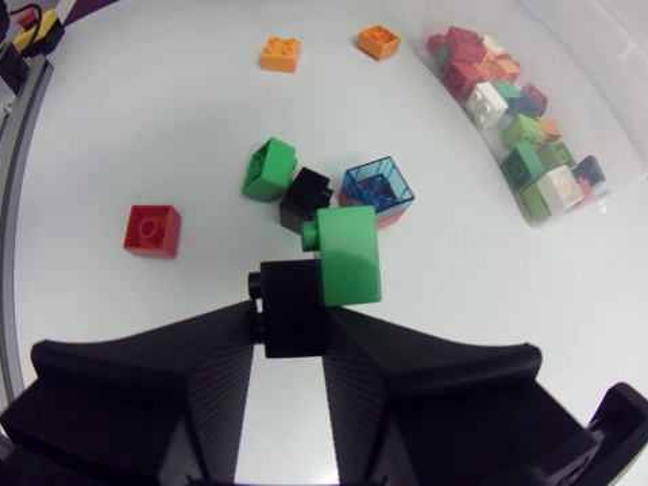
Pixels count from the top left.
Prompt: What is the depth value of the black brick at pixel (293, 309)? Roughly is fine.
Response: Roughly 99 millimetres

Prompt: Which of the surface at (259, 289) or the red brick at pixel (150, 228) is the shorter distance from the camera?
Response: The surface at (259, 289)

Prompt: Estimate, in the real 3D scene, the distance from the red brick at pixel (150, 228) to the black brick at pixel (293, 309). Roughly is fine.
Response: Roughly 139 millimetres

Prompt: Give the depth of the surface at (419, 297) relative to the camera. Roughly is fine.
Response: Roughly 200 millimetres

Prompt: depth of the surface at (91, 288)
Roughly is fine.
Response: Roughly 178 millimetres

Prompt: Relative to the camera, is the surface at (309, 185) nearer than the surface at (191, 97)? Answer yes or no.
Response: Yes

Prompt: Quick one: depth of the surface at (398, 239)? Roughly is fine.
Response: Roughly 212 millimetres

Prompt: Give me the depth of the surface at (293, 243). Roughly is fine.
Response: Roughly 204 millimetres

